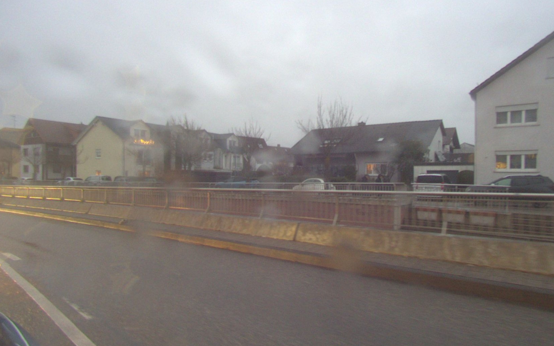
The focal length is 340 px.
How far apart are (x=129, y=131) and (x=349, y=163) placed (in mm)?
29039

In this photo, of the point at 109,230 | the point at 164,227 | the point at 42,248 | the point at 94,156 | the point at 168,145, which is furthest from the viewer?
the point at 94,156

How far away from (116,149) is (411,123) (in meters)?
37.4

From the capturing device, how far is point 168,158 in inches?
1692

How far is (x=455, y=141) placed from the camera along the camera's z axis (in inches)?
2072

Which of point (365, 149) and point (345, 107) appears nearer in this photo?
point (345, 107)

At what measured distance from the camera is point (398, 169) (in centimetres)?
3221

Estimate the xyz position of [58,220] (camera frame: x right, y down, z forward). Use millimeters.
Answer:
(-8055, 1725, 12723)

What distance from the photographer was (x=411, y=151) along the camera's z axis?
30.9 metres

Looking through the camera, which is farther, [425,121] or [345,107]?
[425,121]

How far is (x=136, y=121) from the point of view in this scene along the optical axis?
154 ft

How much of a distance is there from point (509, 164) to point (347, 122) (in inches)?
422

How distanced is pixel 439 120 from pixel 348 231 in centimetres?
2791

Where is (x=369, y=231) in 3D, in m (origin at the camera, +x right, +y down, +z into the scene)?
(4.10, 2.51, 14.71)

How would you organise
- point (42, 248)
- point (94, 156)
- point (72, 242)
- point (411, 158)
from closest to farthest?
point (42, 248), point (72, 242), point (411, 158), point (94, 156)

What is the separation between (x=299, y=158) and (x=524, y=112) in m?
26.8

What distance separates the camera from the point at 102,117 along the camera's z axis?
153 ft

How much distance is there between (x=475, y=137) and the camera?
71.2ft

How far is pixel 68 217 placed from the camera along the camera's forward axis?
12.6 meters

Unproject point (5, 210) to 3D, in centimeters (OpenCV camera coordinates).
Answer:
(-1325, 180, 1693)

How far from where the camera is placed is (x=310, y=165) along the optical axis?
4359 cm

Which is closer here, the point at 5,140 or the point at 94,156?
the point at 94,156

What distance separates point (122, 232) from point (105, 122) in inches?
1650
